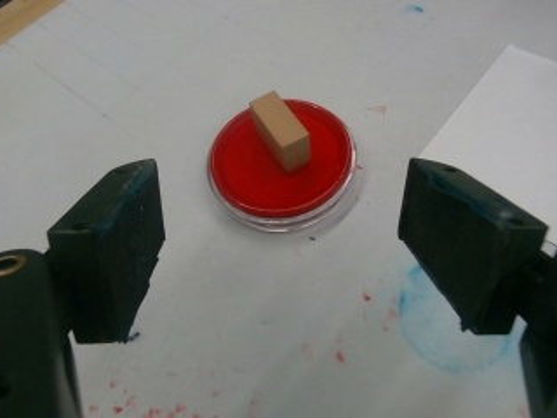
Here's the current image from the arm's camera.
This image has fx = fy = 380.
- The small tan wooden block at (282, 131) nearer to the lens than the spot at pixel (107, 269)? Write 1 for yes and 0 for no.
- 0
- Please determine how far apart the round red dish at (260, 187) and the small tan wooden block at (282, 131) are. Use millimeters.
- 32 mm.
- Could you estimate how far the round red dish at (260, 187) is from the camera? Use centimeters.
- 19.3 cm.
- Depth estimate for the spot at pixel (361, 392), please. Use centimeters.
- 15.6 cm.
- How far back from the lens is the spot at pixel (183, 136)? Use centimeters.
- 23.5 cm.
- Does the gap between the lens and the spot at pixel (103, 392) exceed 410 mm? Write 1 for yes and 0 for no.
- 0
